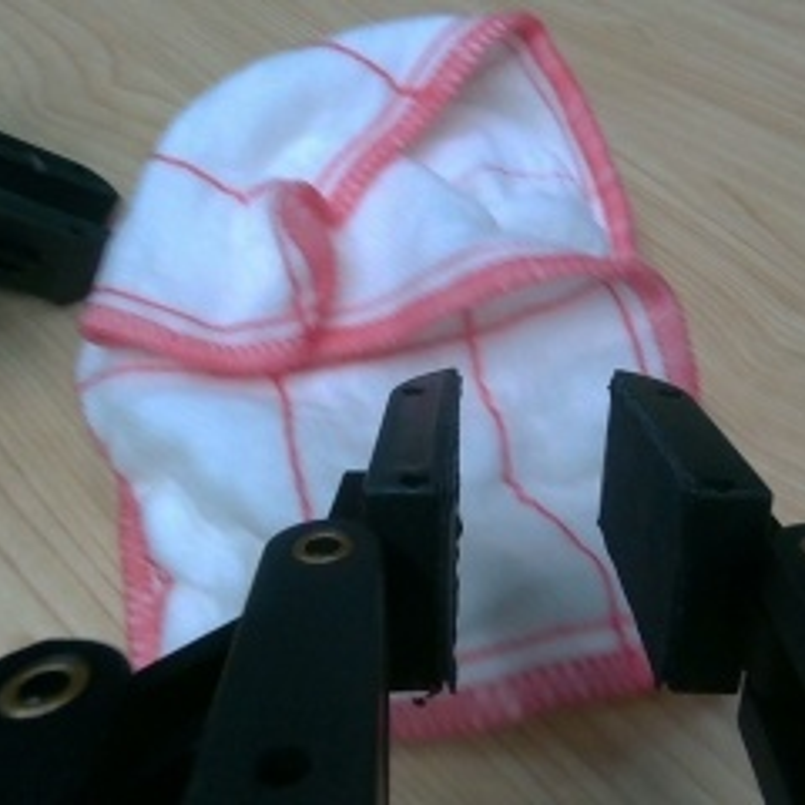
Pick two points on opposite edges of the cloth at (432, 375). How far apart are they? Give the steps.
Physical size ≈ 12.4 cm
Opposite edges: (103, 439), (683, 328)
Apparent size = √((683 - 103)² + (439 - 328)²) = 591 px
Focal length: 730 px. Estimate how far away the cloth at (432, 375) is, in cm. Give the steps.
Distance from the camera = focal length × physical size / apparent size = 730 × 12.4 / 591 = 15.3 cm
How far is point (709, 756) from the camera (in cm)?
13.5
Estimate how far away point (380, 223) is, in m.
0.167
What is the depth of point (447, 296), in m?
0.153
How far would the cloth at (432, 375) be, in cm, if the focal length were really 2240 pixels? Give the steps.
Distance from the camera = focal length × physical size / apparent size = 2240 × 12.4 / 591 = 47.0 cm
